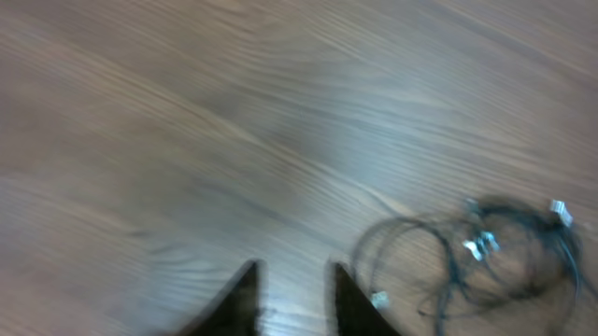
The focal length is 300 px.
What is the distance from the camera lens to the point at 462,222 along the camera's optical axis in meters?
0.350

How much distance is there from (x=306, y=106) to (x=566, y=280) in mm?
367

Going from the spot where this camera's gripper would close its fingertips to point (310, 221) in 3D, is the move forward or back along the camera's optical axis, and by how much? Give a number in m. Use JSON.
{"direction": "forward", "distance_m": 0.258}

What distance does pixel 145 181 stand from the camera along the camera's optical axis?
0.353 meters

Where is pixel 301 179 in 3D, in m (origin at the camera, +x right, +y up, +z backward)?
(0.001, -0.013, -0.348)

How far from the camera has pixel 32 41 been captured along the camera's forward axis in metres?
0.339

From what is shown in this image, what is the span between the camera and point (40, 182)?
0.356m

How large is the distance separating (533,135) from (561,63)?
0.269 ft

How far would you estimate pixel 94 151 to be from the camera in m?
0.350

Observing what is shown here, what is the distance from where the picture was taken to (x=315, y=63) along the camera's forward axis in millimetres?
335

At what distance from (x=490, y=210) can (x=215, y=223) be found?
319 mm

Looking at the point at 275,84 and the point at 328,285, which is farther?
the point at 328,285

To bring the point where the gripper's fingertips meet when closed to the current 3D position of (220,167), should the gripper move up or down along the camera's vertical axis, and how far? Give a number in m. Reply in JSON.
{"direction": "up", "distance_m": 0.035}

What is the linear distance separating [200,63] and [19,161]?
246mm

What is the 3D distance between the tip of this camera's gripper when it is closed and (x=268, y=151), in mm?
258

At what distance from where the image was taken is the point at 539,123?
1.103ft

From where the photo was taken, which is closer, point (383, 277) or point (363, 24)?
point (363, 24)

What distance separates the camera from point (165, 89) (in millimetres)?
341

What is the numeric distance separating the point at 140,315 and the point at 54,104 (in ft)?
0.887

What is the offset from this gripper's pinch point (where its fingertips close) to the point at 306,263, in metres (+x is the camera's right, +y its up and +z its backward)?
(0.008, -0.079, -0.264)

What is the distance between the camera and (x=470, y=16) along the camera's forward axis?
1.070 ft

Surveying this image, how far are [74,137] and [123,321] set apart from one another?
23.1 centimetres

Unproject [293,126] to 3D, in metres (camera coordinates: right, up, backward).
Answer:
(-0.007, 0.047, -0.342)

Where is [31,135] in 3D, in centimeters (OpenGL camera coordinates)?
(-31.3, 3.8, -35.0)
